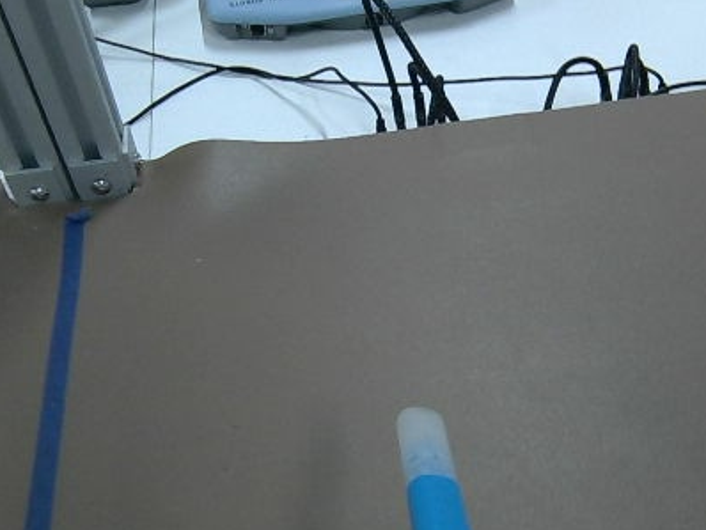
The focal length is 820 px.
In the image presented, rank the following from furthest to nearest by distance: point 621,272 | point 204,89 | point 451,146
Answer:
1. point 204,89
2. point 451,146
3. point 621,272

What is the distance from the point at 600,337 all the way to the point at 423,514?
0.191 metres

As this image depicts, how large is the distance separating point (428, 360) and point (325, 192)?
0.437 feet

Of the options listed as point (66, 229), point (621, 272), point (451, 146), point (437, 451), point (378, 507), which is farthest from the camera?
point (451, 146)

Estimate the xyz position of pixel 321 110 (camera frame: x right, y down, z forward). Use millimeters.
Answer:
(-26, -131, 705)

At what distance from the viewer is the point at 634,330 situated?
0.384 metres

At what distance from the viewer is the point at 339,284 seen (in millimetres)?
419

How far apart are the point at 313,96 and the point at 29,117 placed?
321 mm

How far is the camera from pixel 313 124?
69.2cm

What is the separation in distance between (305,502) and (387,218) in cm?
17.3

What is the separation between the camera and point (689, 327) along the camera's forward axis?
383mm

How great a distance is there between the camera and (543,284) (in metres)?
0.409

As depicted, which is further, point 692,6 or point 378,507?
point 692,6

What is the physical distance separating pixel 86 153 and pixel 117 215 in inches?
1.44

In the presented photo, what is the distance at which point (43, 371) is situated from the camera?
1.290 ft

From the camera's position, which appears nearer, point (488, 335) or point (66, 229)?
point (488, 335)

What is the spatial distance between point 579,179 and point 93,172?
0.885 ft

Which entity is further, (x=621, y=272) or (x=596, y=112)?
(x=596, y=112)

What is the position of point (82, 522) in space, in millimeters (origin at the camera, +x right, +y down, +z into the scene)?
(-109, 104, 337)

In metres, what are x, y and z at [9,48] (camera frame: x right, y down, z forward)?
(-0.163, -0.103, 0.409)

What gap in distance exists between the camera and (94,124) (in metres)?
0.444

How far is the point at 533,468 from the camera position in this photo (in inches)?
13.22

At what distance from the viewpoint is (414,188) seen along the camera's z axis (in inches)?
18.37
